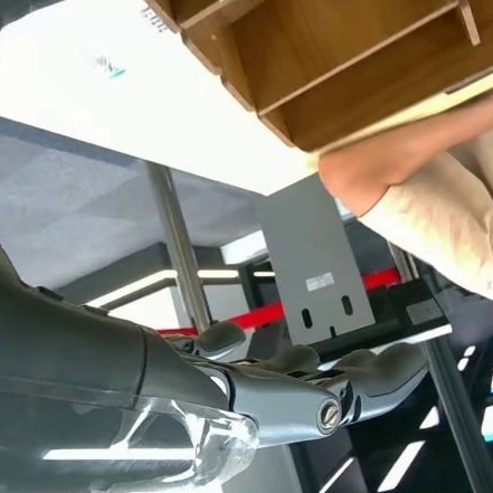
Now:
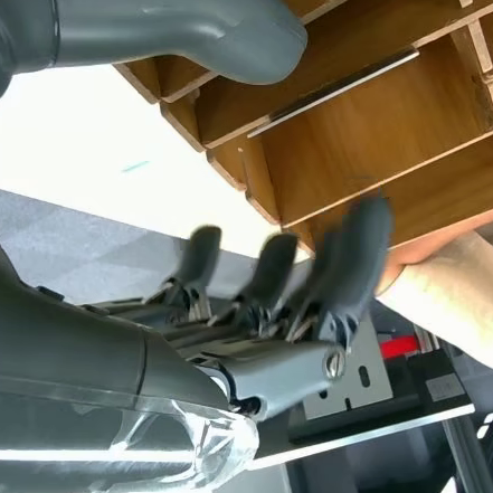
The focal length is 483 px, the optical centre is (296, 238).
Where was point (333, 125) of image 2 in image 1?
[302, 13]
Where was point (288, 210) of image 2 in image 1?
[263, 97]
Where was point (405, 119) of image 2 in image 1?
out of view
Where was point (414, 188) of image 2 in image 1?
[380, 73]
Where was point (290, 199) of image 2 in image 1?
[263, 86]
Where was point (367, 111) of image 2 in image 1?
out of view
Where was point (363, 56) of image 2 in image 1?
out of view
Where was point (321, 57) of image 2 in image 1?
out of view
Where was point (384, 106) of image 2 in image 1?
out of view
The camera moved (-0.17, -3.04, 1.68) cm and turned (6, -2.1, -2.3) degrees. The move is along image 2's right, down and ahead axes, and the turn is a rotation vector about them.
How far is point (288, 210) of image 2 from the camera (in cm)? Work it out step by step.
In image 1: (263, 97)
Lens distortion: small
Corrected for the turn = (263, 97) rotated by (-6, 2.1, 2.3) degrees = (286, 150)
Shift in y = 150 - 210 = -60 px
Pixels from centre = 150 - 238 = -88 px
Depth = (focal length · move down - pixels from centre · move ahead) / shift = (483 · (-3.04) - (-88) · 1.68) / (-60) = (-1468.32 - (-147.84)) / (-60) = -1320.48 / (-60) = 22.0 cm
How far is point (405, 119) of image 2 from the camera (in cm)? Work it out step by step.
In image 1: out of view, so can't triangulate
Estimated depth ≈ 19.7 cm
